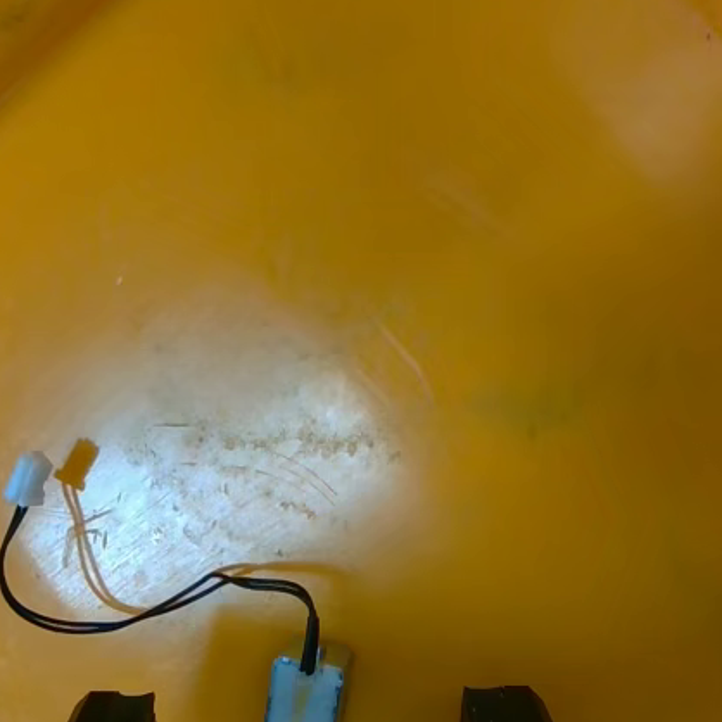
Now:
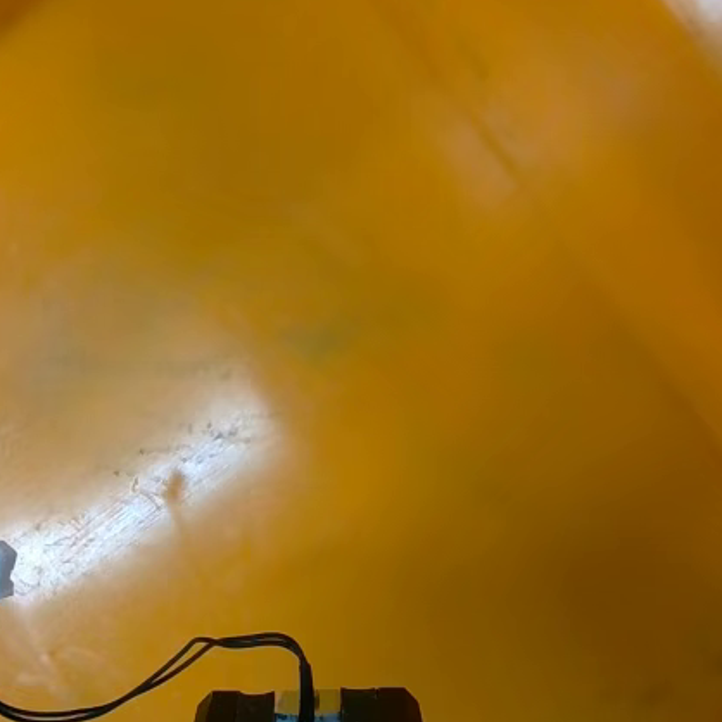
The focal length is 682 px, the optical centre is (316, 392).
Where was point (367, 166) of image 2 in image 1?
[604, 158]
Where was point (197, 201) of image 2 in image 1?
[360, 211]
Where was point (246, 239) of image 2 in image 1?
[427, 263]
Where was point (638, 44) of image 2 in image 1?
out of view
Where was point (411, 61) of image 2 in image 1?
[675, 5]
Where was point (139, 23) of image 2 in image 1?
out of view
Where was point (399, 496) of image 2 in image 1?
[647, 632]
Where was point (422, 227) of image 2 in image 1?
[688, 244]
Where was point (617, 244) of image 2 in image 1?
out of view
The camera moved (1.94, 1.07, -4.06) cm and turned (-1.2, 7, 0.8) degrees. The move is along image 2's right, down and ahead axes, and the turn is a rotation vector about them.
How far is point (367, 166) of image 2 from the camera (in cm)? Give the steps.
Same point in image 1: (604, 158)
Lens distortion: small
Corrected for the turn = (604, 158) rotated by (1.2, -7, -0.8) degrees = (509, 149)
Disparity in x = 509 - 367 = 142 px
Pixels from centre = 509 - 316 = 193 px
Depth = (focal length * move right - pixels from centre * move ahead) / disparity = (682 * 1.94 - 193 * (-4.06)) / 142 = (1323.08 - (-783.58)) / 142 = 2106.66 / 142 = 14.8 cm
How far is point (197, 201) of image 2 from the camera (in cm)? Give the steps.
Same point in image 1: (360, 211)
Lens distortion: small
Corrected for the turn = (360, 211) rotated by (1.2, -7, -0.8) degrees = (274, 196)
Disparity in x = 274 - 197 = 77 px
Pixels from centre = 274 - 316 = -42 px
Depth = (focal length * move right - pixels from centre * move ahead) / disparity = (682 * 1.94 - (-42) * (-4.06)) / 77 = (1323.08 - 170.52) / 77 = 1152.56 / 77 = 15.0 cm
